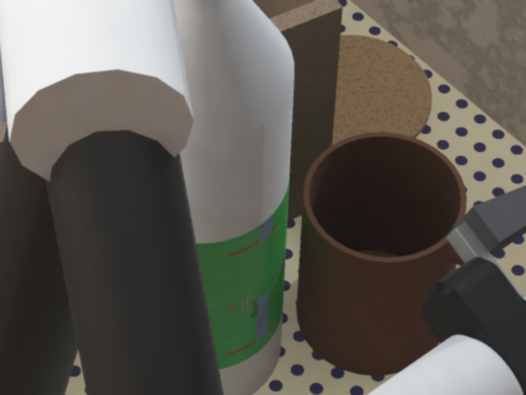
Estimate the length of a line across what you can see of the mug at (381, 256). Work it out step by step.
Real span ≈ 13.7 cm
Opposite edges: (375, 375), (389, 132)
Span in the image = √((389 − 375)² + (375 − 132)²) = 243 px
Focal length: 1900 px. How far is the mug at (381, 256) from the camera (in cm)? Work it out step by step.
Depth = focal length × real span / span in the image = 1900 × 13.7 / 243 = 107.1 cm
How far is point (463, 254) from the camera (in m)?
0.746
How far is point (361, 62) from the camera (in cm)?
118.7
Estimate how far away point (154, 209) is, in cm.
62.8
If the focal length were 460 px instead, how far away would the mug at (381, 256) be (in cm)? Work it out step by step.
Depth = focal length × real span / span in the image = 460 × 13.7 / 243 = 25.9 cm
